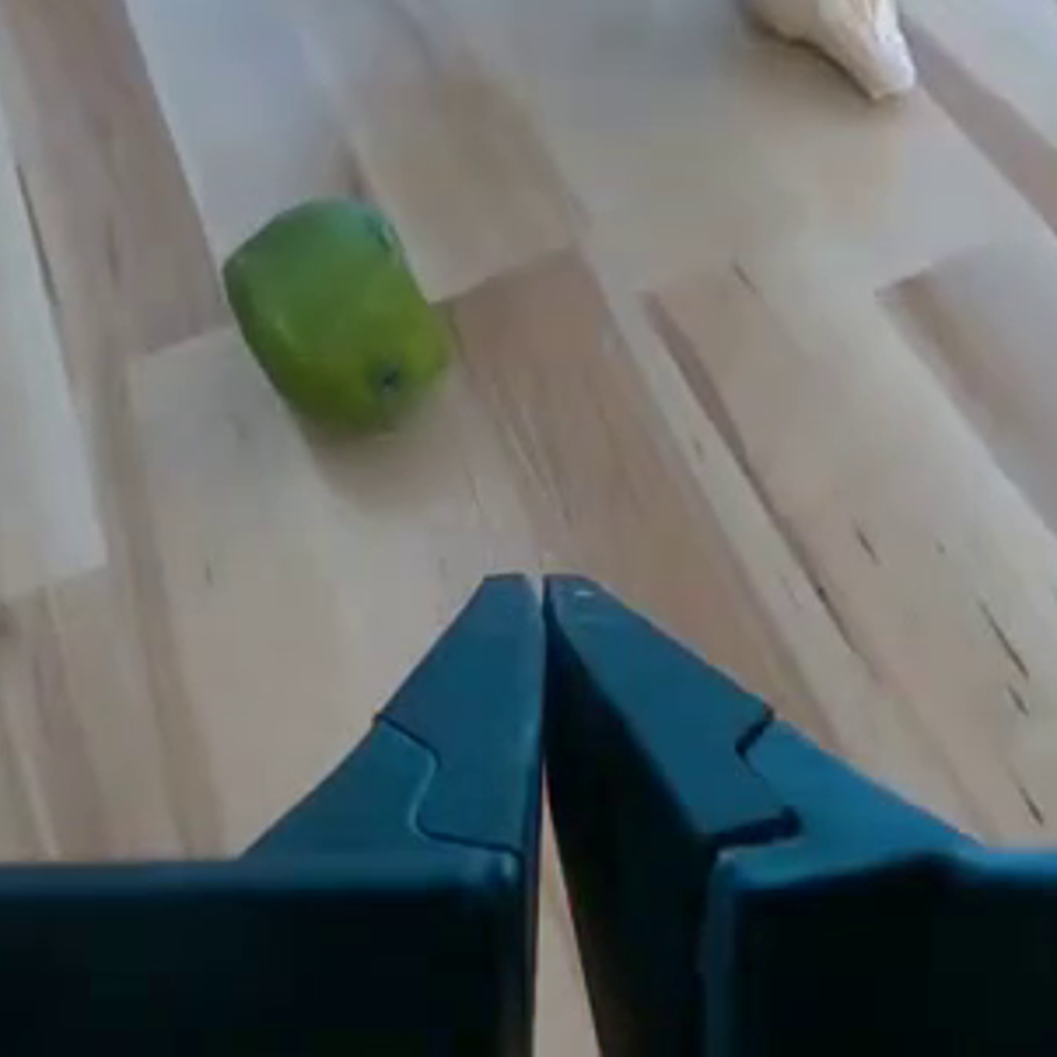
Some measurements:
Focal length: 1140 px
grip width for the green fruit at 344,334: 4 centimetres
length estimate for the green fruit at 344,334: 5 centimetres
